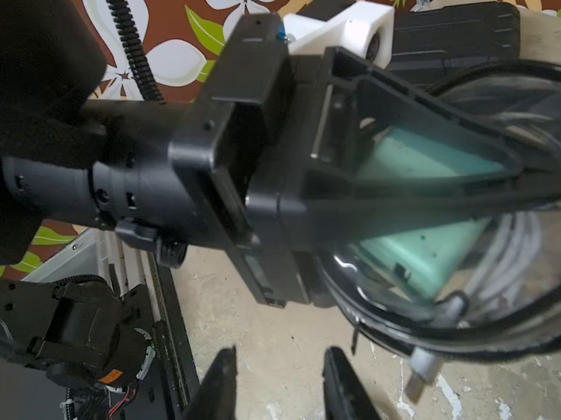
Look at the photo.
Q: Report the depth value at the mint plug located at x=412, y=249. Roughly is fine.
A: 0.10 metres.
Q: How long would a straight line from pixel x=441, y=180 to the mint plug located at x=412, y=249 be? Roughly is fine.
A: 0.02 metres.
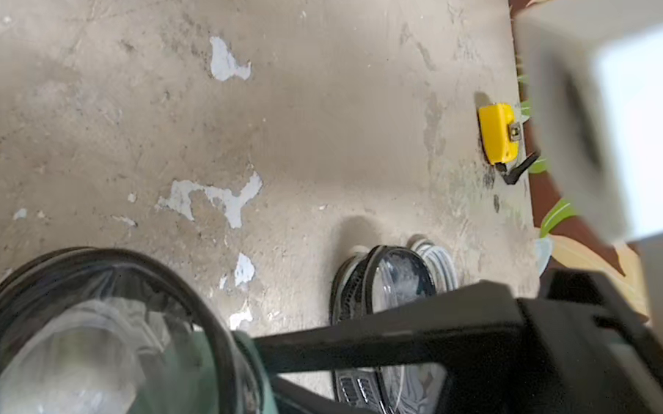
Q: Report the depth value at pixel x=141, y=15. Roughly is fine.
A: 0.20 metres.
Q: How long would a straight line from pixel x=551, y=160 to pixel x=53, y=184 be? Roughly is fine.
A: 0.15 metres.
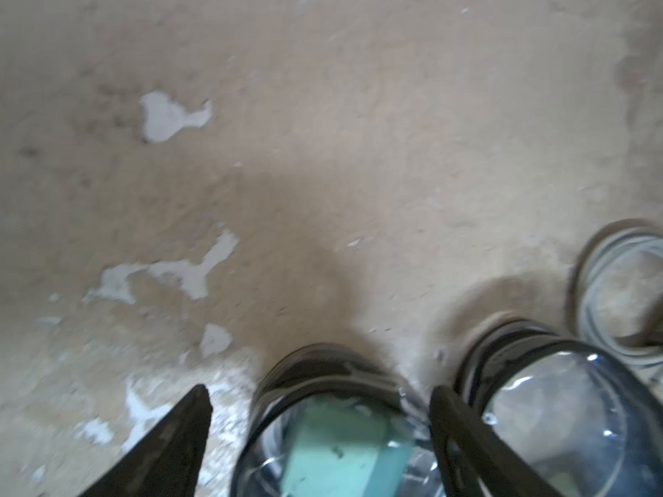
Q: Report the depth value at pixel x=626, y=335. Roughly is fine.
A: 0.16 metres.
Q: How long would a straight line from the mint plug located at x=335, y=447 to pixel x=202, y=370 be? Roughly is fine.
A: 0.07 metres.
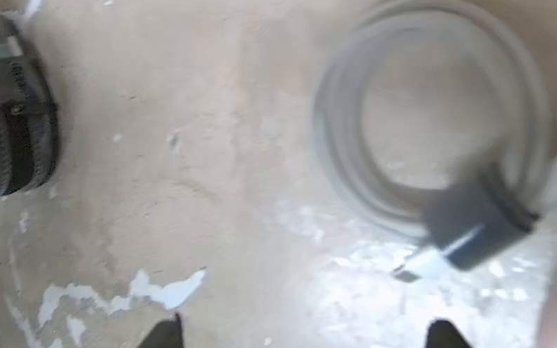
Q: Report the depth value at pixel x=299, y=225. Roughly is fine.
A: 0.18 metres.
Q: How long would a straight line from pixel x=405, y=239 to pixel x=304, y=224 be? Roughly is fine.
A: 0.04 metres.
